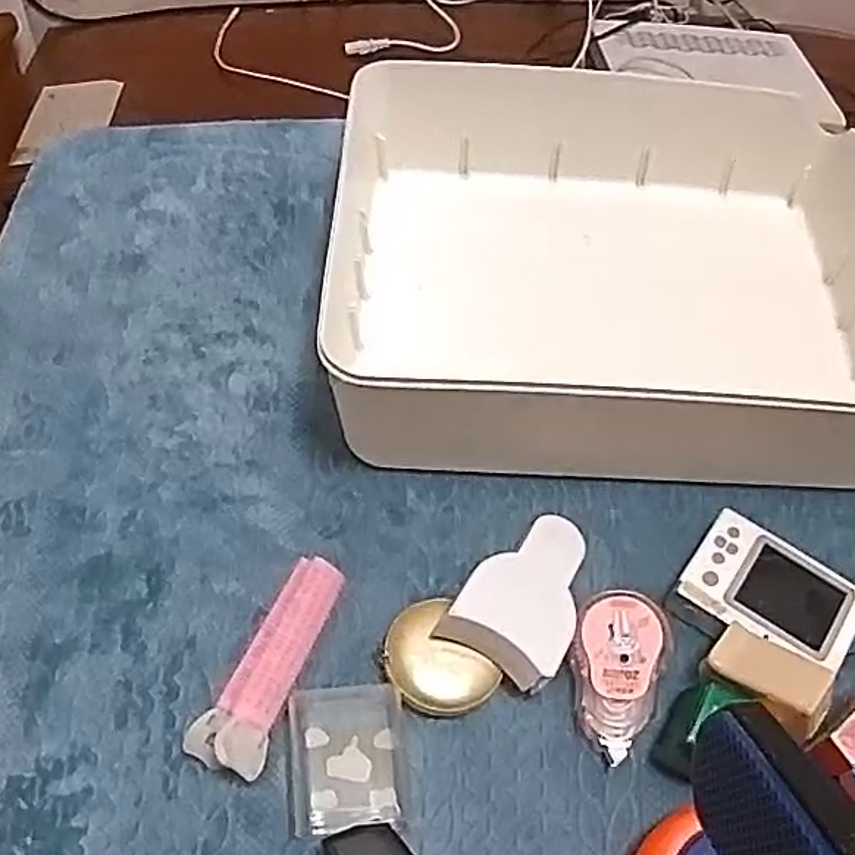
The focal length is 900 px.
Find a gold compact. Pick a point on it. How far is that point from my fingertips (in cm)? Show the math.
Where the fingertips would meet: at (304, 687), depth ~ 13.1 cm
Gold compact: at (438, 666), depth ~ 37.5 cm
Forward = object depth - fingertip depth = 37.5 - 13.1 = 24.4 cm
Right of the fingertips ~ 5.7 cm
Down from the fingertips ~ 5.7 cm
Straight-line distance = sqrt(forward**2 + right**2 + down**2) = sqrt(24.4**2 + 5.7**2 + 5.7**2) = 25.7 cm
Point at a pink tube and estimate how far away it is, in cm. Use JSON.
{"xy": [284, 647], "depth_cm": 37.9}
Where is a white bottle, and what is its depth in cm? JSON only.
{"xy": [514, 594], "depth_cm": 37.7}
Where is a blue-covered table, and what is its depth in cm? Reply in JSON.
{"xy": [125, 382], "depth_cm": 49.5}
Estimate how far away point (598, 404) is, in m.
0.373
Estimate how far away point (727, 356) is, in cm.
47.1
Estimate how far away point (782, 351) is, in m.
0.469
